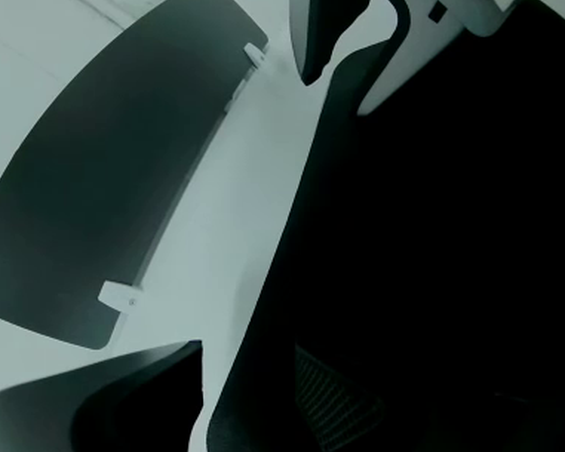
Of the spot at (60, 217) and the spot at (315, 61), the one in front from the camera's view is the spot at (315, 61).
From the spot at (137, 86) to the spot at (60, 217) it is 10.1 inches.
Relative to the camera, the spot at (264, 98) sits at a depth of 15.9 inches.
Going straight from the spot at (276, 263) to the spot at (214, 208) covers 6.7 inches.
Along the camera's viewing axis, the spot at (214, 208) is 12.1 inches out.
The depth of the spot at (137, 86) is 12.1 inches.
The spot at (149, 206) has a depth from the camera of 13.3 inches.
